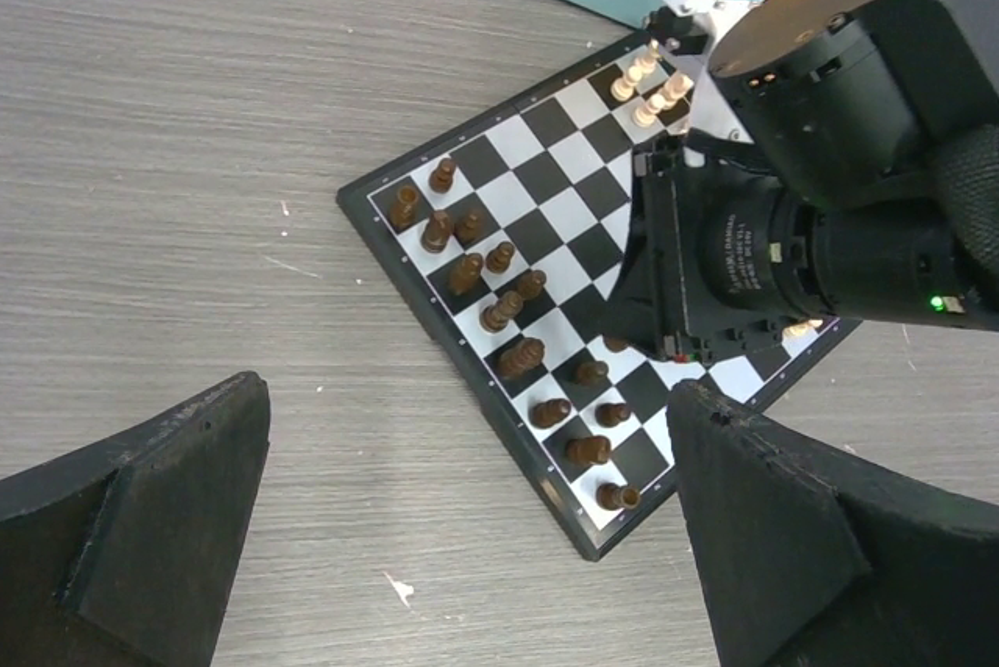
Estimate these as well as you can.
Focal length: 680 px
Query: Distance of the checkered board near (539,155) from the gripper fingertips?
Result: around 0.347 m
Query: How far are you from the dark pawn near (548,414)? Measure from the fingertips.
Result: around 0.268 m
